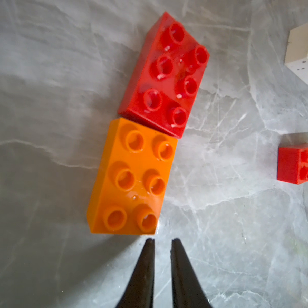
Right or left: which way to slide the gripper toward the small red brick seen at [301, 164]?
right

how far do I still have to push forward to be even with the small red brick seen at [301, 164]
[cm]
about 7.9cm

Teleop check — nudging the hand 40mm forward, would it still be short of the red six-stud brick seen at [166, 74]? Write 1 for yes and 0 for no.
0

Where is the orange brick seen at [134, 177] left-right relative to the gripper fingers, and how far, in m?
0.012m left

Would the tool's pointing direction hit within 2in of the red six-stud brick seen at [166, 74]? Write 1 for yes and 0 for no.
0

